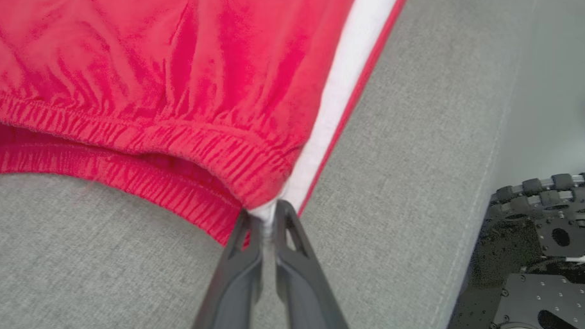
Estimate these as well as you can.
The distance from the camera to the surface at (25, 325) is 12.3 cm.
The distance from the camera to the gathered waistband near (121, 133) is 14.9 cm.
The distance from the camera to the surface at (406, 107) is 21.0 cm.
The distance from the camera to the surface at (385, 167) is 18.8 cm.
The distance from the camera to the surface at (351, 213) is 17.2 cm.
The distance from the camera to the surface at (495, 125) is 21.6 cm.
